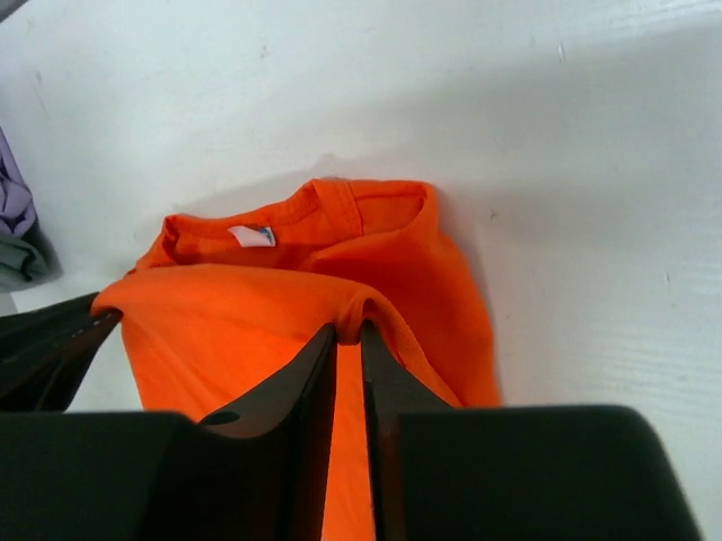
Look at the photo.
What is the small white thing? It looks like a label sewn inside the neck of a garment.
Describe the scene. A bright orange garment lies on a pale surface, and black gripper fingers are pinching and lifting part of it. Another dark gripper reaches in from the left and holds the fabric too. Some folded purple and grey-green cloth sits at the left edge.
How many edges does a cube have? A cube has twelve edges.
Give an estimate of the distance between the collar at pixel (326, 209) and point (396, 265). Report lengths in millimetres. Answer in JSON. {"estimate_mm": 46}
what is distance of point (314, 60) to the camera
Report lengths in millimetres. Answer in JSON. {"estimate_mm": 195}
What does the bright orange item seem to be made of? It seems to be made of soft fabric, perhaps cotton.
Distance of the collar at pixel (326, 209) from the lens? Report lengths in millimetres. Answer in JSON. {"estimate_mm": 208}
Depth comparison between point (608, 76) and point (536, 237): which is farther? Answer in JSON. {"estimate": "point (536, 237)"}
